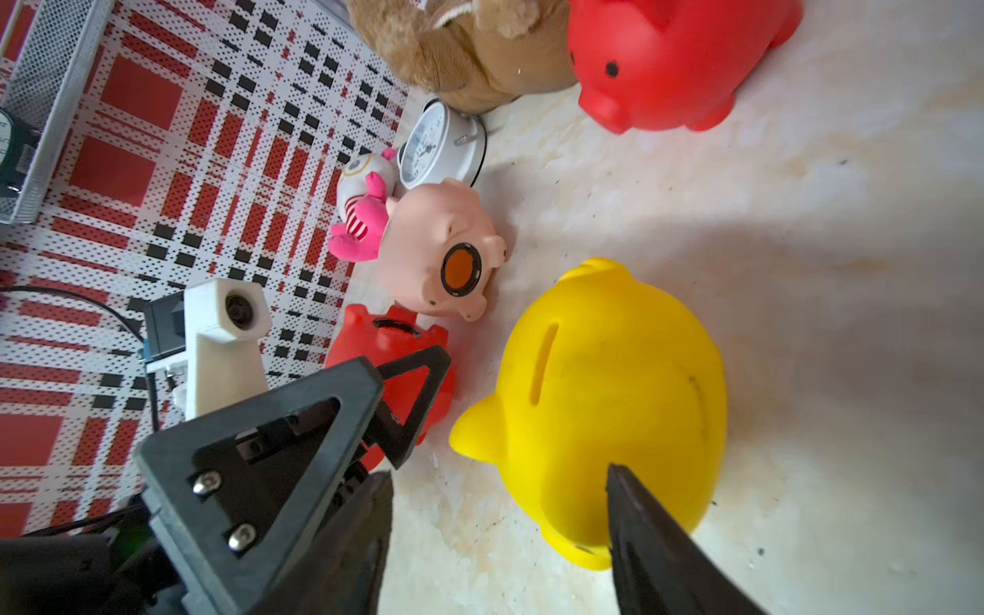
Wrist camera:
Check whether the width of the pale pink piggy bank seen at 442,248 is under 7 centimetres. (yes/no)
no
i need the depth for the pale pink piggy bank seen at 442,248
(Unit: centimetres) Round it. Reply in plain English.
From where the picture was taken, the pale pink piggy bank seen at 442,248 is about 29 centimetres away.
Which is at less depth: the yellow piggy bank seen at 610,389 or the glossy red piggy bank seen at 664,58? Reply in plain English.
Of the yellow piggy bank seen at 610,389 and the glossy red piggy bank seen at 664,58, nearest the camera position is the yellow piggy bank.
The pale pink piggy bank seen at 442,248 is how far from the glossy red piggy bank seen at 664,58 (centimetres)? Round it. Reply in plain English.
The pale pink piggy bank seen at 442,248 lies at a distance from the glossy red piggy bank seen at 664,58 of about 19 centimetres.
